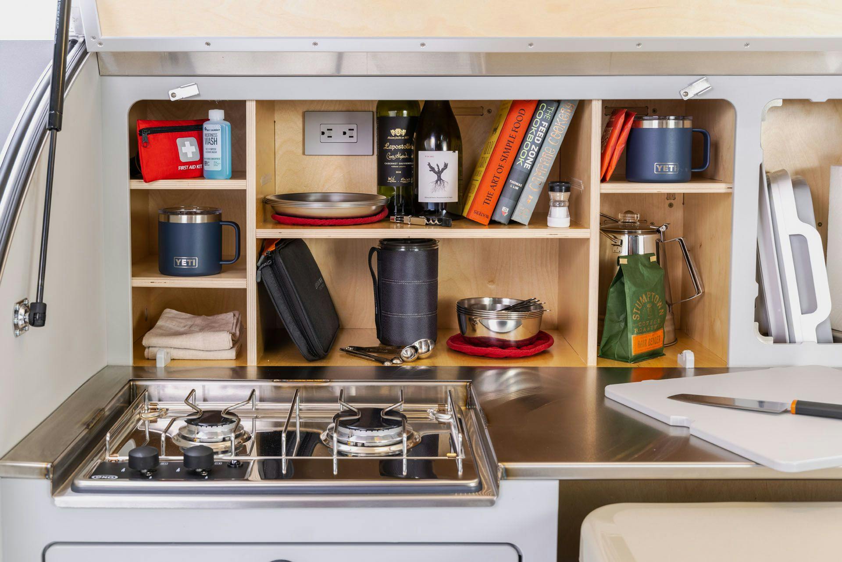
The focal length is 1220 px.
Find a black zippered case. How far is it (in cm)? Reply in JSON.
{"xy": [299, 296], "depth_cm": 201.0}
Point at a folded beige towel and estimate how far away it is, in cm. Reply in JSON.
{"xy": [194, 331], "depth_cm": 207.6}
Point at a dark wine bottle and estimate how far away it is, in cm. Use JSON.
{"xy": [438, 162], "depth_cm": 202.2}
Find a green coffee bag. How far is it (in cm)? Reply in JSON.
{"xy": [635, 311], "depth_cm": 203.4}
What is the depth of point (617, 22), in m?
1.865
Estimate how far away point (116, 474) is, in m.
1.638
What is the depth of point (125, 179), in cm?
197.2
